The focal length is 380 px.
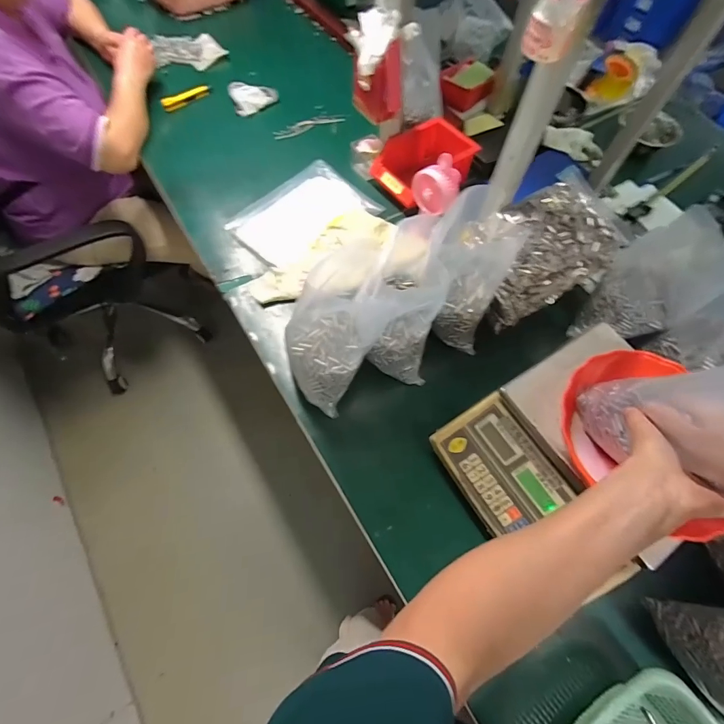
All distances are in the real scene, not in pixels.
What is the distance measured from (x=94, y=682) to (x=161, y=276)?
1.161m

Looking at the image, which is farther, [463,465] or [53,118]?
[53,118]

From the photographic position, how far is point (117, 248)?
3.561 ft

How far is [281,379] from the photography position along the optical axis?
1.985ft

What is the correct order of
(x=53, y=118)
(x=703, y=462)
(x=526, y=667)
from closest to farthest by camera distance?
(x=703, y=462)
(x=526, y=667)
(x=53, y=118)

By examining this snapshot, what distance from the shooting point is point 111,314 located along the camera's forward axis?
1.265m

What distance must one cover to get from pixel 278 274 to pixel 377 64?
1.222 ft

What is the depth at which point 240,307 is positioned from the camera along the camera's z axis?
0.654 meters

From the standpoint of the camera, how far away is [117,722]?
90.7 centimetres

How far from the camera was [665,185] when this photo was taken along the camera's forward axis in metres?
0.820

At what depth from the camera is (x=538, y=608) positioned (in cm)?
27.0

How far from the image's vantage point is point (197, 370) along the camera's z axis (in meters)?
1.517

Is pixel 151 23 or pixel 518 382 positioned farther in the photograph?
pixel 151 23

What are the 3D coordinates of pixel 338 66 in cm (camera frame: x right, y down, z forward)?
(-6.1, -77.9, 99.5)

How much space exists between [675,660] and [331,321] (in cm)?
60.2

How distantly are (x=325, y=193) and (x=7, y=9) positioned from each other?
2.131 feet

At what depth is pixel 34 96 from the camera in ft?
2.271

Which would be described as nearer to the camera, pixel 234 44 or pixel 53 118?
pixel 53 118

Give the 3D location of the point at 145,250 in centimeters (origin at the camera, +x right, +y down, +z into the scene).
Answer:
(-56.3, -28.9, 99.9)

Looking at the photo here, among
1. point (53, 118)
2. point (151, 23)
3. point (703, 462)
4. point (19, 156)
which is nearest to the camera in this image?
point (703, 462)

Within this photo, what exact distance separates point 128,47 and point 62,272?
56.4 centimetres

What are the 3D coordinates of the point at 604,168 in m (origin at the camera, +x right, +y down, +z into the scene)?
(0.491, -0.392, 0.761)
